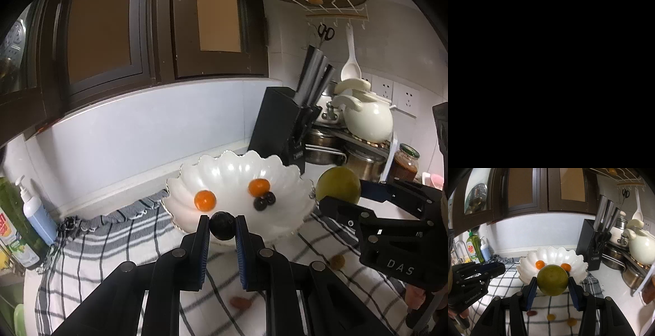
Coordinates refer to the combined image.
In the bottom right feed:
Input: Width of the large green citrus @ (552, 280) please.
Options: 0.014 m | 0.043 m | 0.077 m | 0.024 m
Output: 0.043 m
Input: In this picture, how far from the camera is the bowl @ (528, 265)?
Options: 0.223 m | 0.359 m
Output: 0.359 m
